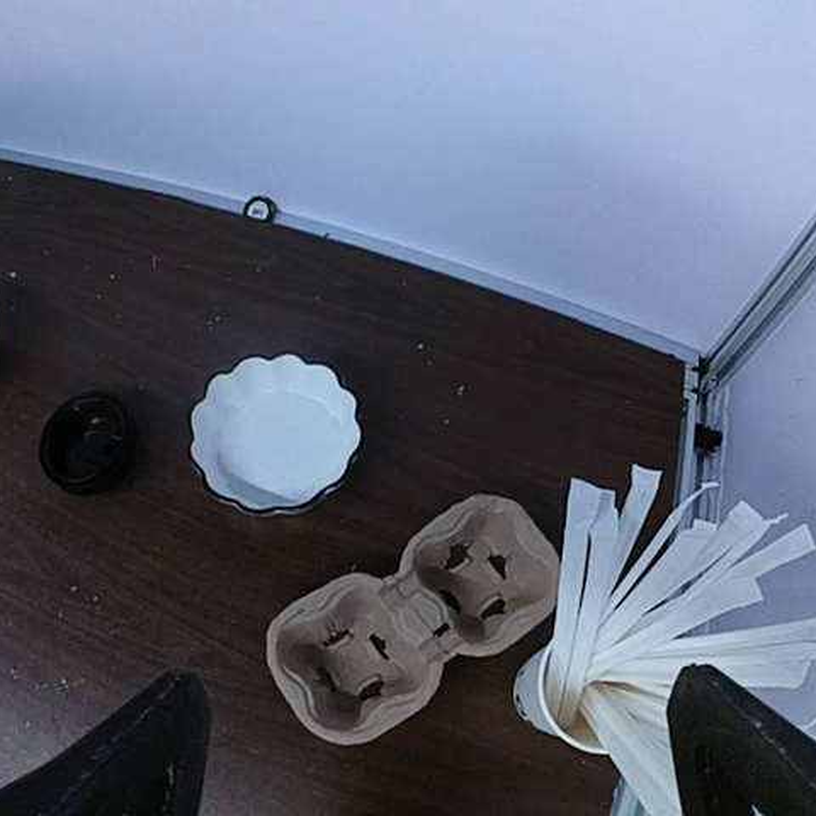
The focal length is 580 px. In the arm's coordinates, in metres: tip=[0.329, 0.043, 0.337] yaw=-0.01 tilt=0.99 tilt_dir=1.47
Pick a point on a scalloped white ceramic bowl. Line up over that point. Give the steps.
Scalloped white ceramic bowl: pixel (276, 429)
Spot straight below the gripper: (379, 726)
Offset right in the picture ≈ -0.092 m
Offset up in the picture ≈ 0.232 m
Picture right, in the arm's axes = (cos(yaw), sin(yaw)) = (cos(-0.01), sin(-0.01)) = (1.000, -0.010)
Picture up, in the arm's axes = (-sin(yaw), cos(yaw)) = (0.010, 1.000)
Move = offset right × picture right + offset up × picture up = -0.092 × (1.000, -0.010) + 0.232 × (0.010, 1.000) = (-0.090, 0.233) m
Goal = tip + move = (0.329, 0.043) + (-0.090, 0.233) = (0.239, 0.276) m
Distance to move = √((-0.090)² + 0.233²) = 0.250 m
Already lined up (within 0.02 m)? 0.250 ≥ 0.02, so no
